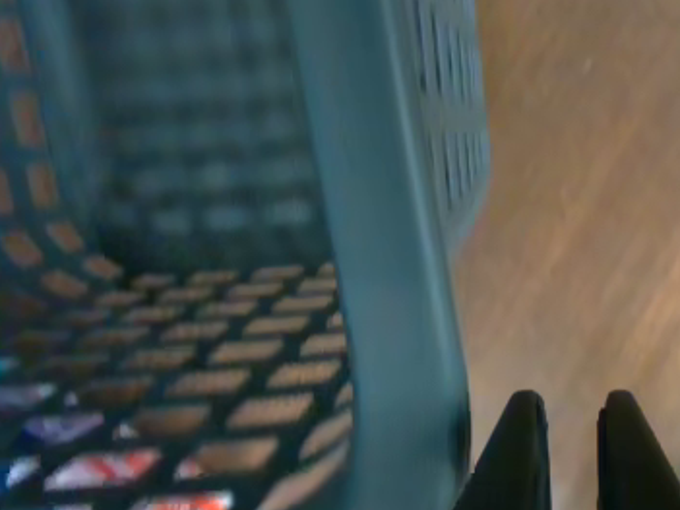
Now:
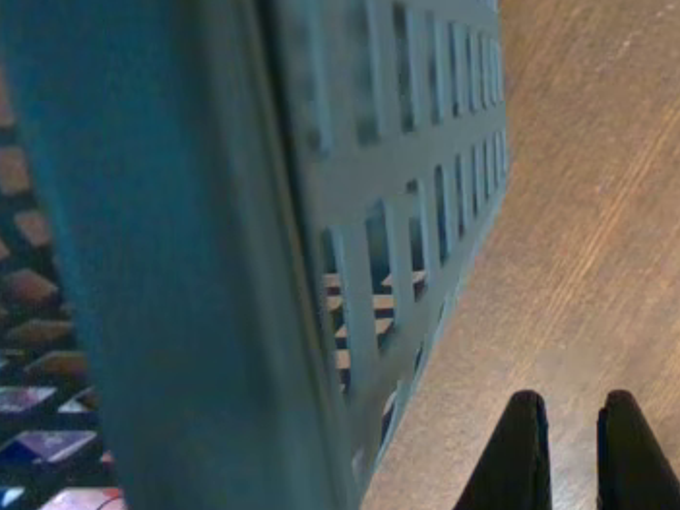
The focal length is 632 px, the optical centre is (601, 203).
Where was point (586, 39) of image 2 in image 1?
[553, 62]
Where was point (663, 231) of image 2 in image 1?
[621, 229]
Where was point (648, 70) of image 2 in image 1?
[606, 89]
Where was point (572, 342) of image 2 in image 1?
[541, 329]
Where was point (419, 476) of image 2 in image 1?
hidden
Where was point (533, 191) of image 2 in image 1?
[507, 193]
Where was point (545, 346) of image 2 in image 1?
[517, 333]
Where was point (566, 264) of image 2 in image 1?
[536, 259]
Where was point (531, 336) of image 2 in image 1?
[505, 324]
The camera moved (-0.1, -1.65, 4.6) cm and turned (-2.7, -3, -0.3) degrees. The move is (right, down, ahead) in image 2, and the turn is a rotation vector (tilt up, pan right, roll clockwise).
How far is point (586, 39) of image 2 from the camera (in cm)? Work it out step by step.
In image 1: (553, 62)
Lens distortion: small
Corrected for the turn = (553, 62) rotated by (2.7, 3, 0.3) degrees = (587, 31)
Shift in y = 31 - 39 = -8 px, too small to triangulate
Estimated depth ~ 30.8 cm
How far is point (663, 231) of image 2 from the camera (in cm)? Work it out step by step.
In image 1: (621, 229)
Lens distortion: small
Corrected for the turn = (621, 229) rotated by (2.7, 3, 0.3) degrees = (654, 199)
Shift in y = 199 - 231 = -32 px
Pixels from centre = 199 - 203 = -4 px
Depth = (focal length * move down - pixels from centre * move ahead) / shift = (632 * (-1.65) - (-4) * 4.6) / (-32) = (-1042.8 - (-18.4)) / (-32) = -1024.4 / (-32) = 32.0 cm
